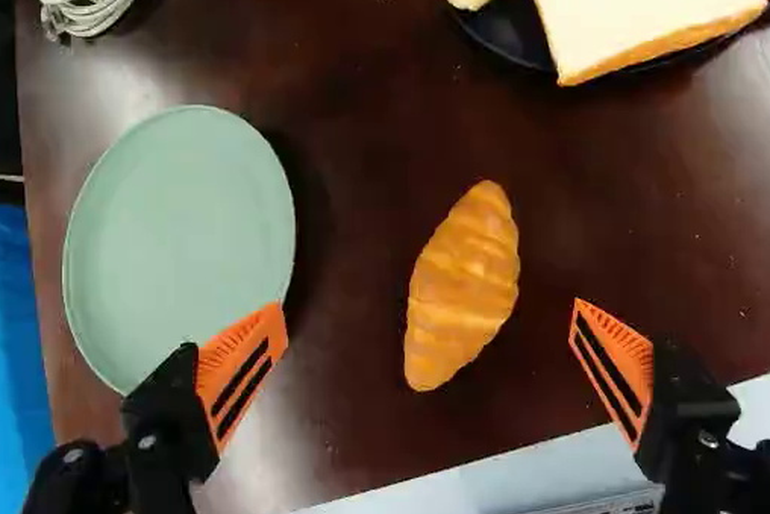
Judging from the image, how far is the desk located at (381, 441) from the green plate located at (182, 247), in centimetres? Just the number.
23.8
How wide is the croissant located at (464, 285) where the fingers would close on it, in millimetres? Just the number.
67
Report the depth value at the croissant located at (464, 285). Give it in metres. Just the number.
0.214
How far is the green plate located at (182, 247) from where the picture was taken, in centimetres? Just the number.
32.2
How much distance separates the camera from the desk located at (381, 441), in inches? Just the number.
10.3
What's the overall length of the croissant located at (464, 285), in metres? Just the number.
0.122
